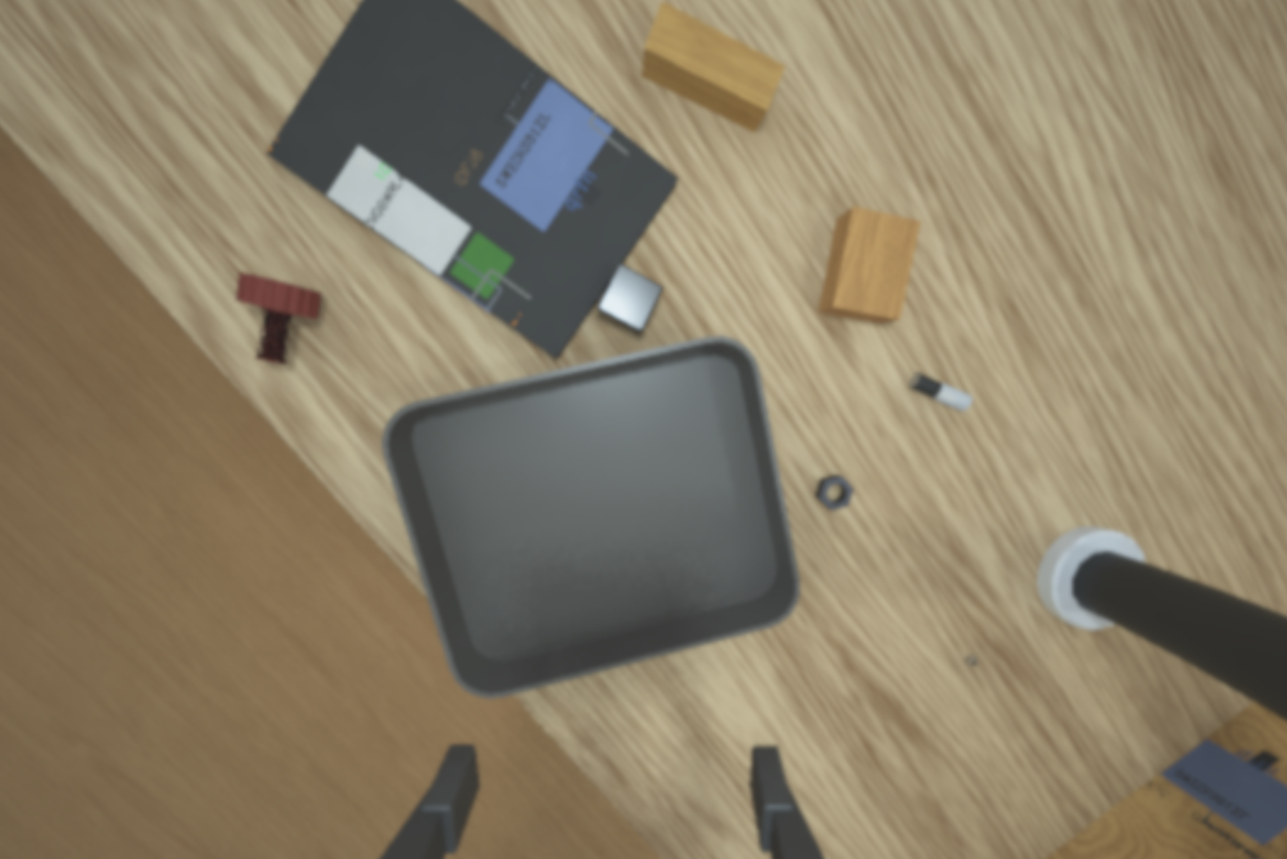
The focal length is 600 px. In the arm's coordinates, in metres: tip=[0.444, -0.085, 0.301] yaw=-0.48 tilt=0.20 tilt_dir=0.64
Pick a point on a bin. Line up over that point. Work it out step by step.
Bin: at (595, 515)
Going straight down, the gripper lands at: (609, 503)
Error right in the picture: about -0.011 m
Error up in the picture: about -0.010 m
Picture right, in the arm's axes = (cos(yaw), sin(yaw)) = (cos(-0.48), sin(-0.48)) = (0.887, -0.462)
Picture up, in the arm's axes = (-sin(yaw), cos(yaw)) = (0.462, 0.887)
Move = error right * picture right + error up * picture up = -0.011 * (0.887, -0.462) + (-0.010) * (0.462, 0.887) = (-0.014, -0.004) m
Target = tip + move = (0.444, -0.085) + (-0.014, -0.004) = (0.430, -0.089) m
Length of the move = sqrt((-0.014)^2 + (-0.004)^2) = 0.015 m
Already lined up (within 0.02 m)? 0.015 < 0.02, so yes
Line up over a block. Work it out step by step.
Block: at (630, 299)
Going straight down, the gripper lands at: (609, 503)
Error right in the picture: about 0.015 m
Error up in the picture: about 0.153 m
Picture right, in the arm's axes = (cos(yaw), sin(yaw)) = (cos(-0.48), sin(-0.48)) = (0.887, -0.462)
Picture up, in the arm's axes = (-sin(yaw), cos(yaw)) = (0.462, 0.887)
Move = error right * picture right + error up * picture up = 0.015 * (0.887, -0.462) + 0.153 * (0.462, 0.887) = (0.084, 0.129) m
Target = tip + move = (0.444, -0.085) + (0.084, 0.129) = (0.528, 0.044) m
Length of the move = sqrt(0.084^2 + 0.129^2) = 0.154 m
Already lined up (within 0.02 m)? 0.154 >= 0.02, so no
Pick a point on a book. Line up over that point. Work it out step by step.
Book: at (471, 157)
Going straight down, the gripper lands at: (609, 503)
Error right in the picture: about -0.095 m
Error up in the picture: about 0.248 m
Picture right, in the arm's axes = (cos(yaw), sin(yaw)) = (cos(-0.48), sin(-0.48)) = (0.887, -0.462)
Picture up, in the arm's axes = (-sin(yaw), cos(yaw)) = (0.462, 0.887)
Move = error right * picture right + error up * picture up = -0.095 * (0.887, -0.462) + 0.248 * (0.462, 0.887) = (0.030, 0.264) m
Target = tip + move = (0.444, -0.085) + (0.030, 0.264) = (0.474, 0.179) m
Length of the move = sqrt(0.030^2 + 0.264^2) = 0.266 m
Already lined up (within 0.02 m)? 0.266 >= 0.02, so no
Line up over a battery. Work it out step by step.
Battery: at (940, 392)
Going straight down, the gripper lands at: (609, 503)
Error right in the picture: about 0.266 m
Error up in the picture: about 0.090 m
Picture right, in the arm's axes = (cos(yaw), sin(yaw)) = (cos(-0.48), sin(-0.48)) = (0.887, -0.462)
Picture up, in the arm's axes = (-sin(yaw), cos(yaw)) = (0.462, 0.887)
Move = error right * picture right + error up * picture up = 0.266 * (0.887, -0.462) + 0.090 * (0.462, 0.887) = (0.278, -0.043) m
Target = tip + move = (0.444, -0.085) + (0.278, -0.043) = (0.722, -0.128) m
Length of the move = sqrt(0.278^2 + (-0.043)^2) = 0.281 m
Already lined up (within 0.02 m)? 0.281 >= 0.02, so no
